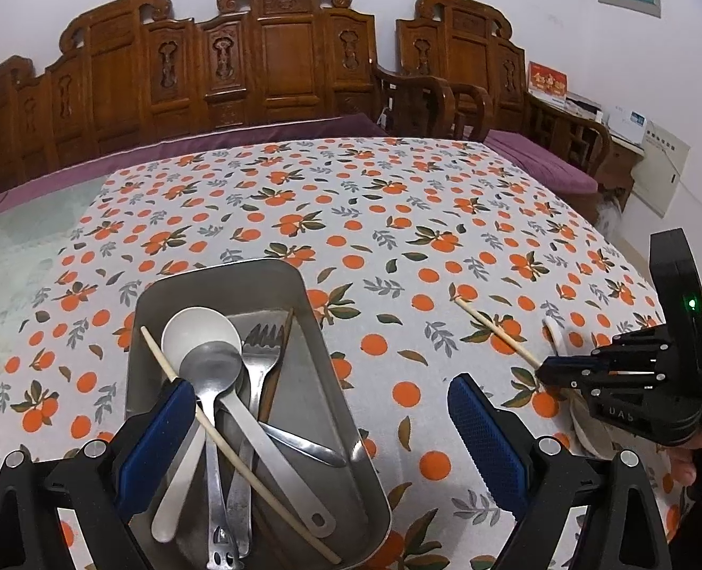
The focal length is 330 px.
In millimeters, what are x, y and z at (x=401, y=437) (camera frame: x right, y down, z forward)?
(35, 100, 199)

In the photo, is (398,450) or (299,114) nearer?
(398,450)

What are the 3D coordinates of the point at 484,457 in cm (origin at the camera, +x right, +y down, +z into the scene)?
(4.2, 5.2, 8.4)

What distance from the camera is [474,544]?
14.2cm

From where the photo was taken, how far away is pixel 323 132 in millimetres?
998

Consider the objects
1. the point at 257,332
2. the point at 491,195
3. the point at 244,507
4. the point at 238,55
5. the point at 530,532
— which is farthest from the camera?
the point at 238,55

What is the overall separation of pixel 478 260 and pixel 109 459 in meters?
0.363

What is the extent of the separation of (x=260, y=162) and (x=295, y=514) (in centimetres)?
51.9

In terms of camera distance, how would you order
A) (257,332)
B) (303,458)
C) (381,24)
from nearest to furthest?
(303,458), (257,332), (381,24)

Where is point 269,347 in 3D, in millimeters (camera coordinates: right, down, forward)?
(-57, 44, 221)

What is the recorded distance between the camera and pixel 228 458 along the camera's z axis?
15.5 centimetres

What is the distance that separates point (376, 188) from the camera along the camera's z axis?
0.460m

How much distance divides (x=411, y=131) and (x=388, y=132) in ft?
0.561

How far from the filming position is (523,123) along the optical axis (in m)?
1.341

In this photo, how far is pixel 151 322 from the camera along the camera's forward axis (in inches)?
8.21

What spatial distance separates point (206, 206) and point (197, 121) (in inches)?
34.96

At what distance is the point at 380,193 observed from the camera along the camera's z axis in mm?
448

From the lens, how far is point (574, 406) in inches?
8.35

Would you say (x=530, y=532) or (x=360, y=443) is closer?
(x=530, y=532)

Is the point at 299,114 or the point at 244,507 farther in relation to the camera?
the point at 299,114

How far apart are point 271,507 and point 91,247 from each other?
38.6cm

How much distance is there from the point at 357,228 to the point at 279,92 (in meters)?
0.991

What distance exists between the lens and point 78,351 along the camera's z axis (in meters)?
0.214
